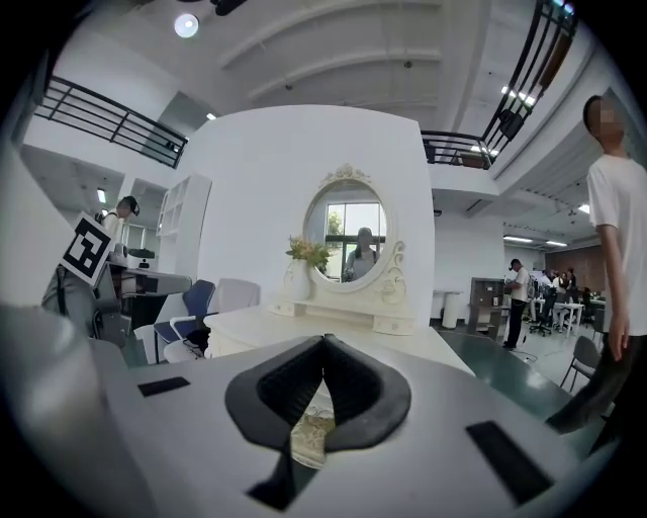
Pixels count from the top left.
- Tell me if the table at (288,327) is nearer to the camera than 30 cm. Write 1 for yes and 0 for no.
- 0
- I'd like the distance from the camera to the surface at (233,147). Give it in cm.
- Approximately 130.0 cm.
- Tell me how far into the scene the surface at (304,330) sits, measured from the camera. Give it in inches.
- Approximately 22.9 in.
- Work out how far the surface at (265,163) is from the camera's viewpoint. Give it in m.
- Approximately 1.056 m.
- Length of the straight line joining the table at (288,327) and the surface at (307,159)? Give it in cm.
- Approximately 100.2 cm.
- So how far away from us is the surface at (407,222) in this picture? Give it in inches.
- Approximately 27.2 in.
